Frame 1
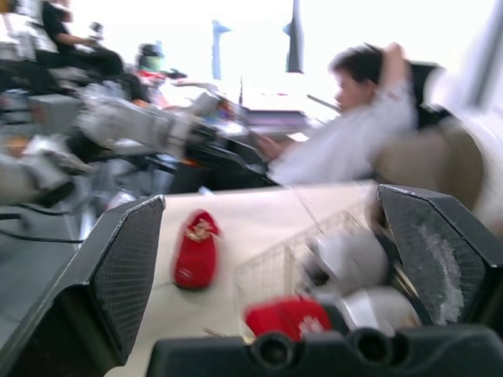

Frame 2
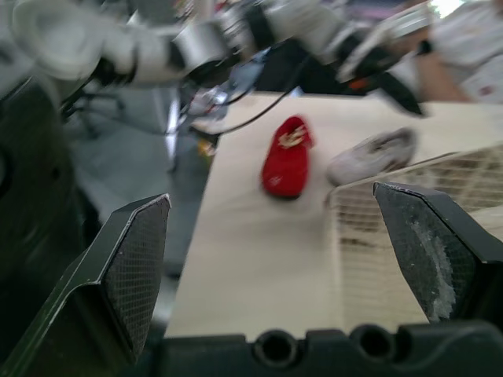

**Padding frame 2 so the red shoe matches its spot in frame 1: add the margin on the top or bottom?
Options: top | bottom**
top

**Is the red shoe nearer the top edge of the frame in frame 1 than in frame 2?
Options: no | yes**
no

